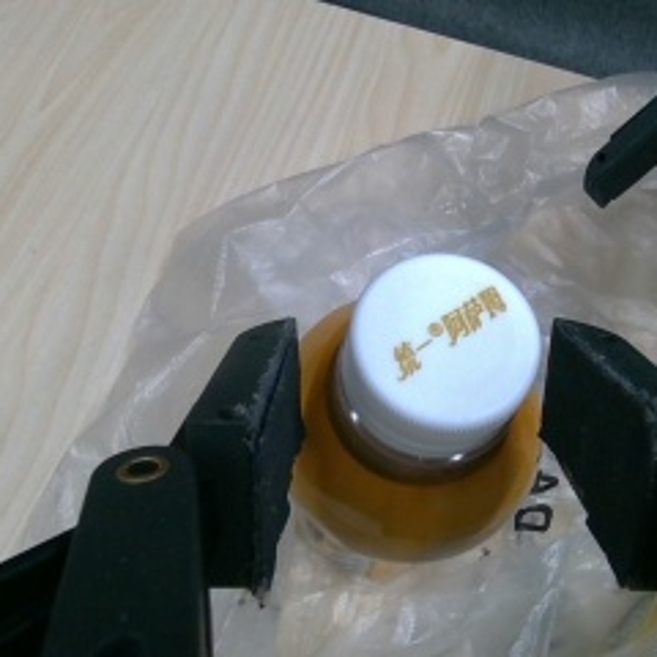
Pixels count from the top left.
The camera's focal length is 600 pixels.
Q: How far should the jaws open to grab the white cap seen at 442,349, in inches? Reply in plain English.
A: The white cap seen at 442,349 is approximately 1.1 inches in width.
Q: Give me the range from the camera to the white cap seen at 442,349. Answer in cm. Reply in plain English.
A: The white cap seen at 442,349 is at a depth of 7.8 centimeters.
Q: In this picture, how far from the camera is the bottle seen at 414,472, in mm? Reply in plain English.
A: The range from the camera to the bottle seen at 414,472 is 88 millimeters.
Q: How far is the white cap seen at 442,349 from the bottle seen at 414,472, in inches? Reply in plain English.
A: The distance from the white cap seen at 442,349 to the bottle seen at 414,472 is 0.8 inches.
